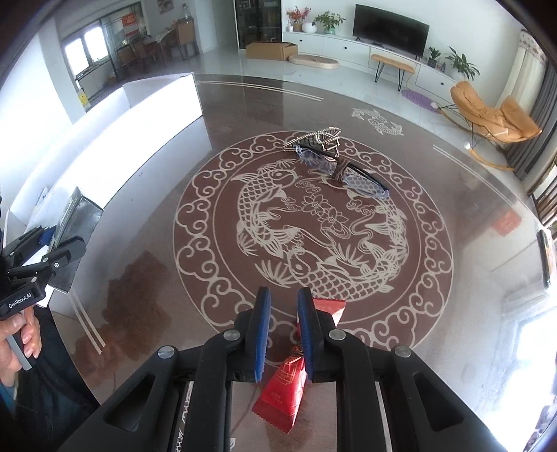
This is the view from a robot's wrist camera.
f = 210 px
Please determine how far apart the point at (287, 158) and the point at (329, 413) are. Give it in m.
0.316 m

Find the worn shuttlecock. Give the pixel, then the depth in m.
There isn't a worn shuttlecock in this view.

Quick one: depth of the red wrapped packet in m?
0.122 m

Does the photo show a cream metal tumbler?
no

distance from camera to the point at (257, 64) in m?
1.987 m

